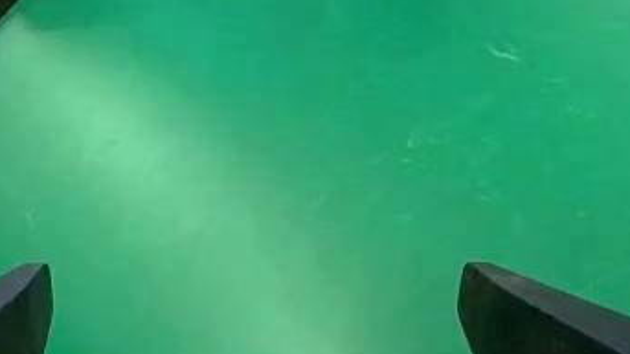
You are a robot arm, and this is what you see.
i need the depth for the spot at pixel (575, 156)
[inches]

15.1

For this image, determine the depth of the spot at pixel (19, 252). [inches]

17.7

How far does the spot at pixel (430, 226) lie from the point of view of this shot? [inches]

15.3

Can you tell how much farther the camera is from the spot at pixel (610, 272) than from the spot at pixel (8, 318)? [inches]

11.0

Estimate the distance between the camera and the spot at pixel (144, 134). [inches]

18.0

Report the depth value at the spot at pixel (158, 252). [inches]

16.6

